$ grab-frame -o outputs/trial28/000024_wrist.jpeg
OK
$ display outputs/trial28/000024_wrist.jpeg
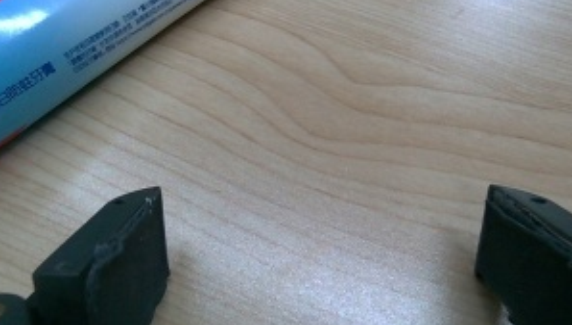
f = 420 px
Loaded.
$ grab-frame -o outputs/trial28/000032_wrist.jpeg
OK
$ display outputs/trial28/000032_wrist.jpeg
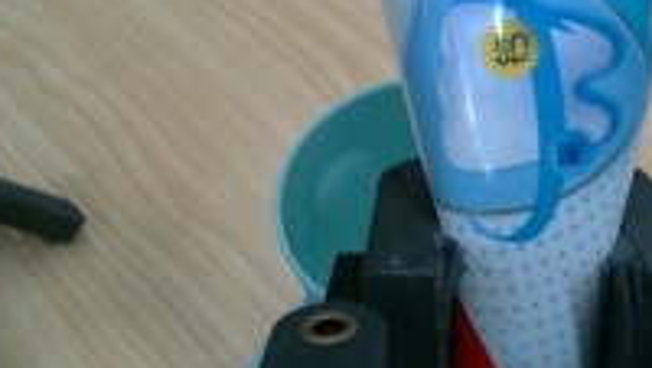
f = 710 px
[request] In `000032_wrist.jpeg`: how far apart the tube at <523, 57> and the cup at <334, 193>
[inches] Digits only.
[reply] 7.0
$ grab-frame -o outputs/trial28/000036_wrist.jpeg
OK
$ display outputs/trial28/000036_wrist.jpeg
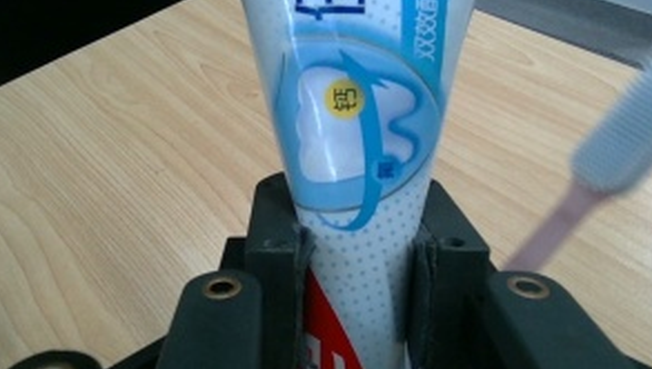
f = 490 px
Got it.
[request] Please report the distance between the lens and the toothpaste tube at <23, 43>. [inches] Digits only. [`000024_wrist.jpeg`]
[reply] 4.3
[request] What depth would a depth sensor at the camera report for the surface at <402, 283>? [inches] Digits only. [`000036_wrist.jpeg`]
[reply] 3.1
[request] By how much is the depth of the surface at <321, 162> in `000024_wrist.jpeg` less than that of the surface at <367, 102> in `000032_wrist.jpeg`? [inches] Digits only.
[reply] 4.4
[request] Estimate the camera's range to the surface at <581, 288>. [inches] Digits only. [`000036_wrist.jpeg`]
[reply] 9.4
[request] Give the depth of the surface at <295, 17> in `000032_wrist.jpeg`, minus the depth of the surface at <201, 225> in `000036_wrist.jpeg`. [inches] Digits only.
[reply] 5.9
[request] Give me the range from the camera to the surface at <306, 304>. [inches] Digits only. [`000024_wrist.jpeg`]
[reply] 3.9
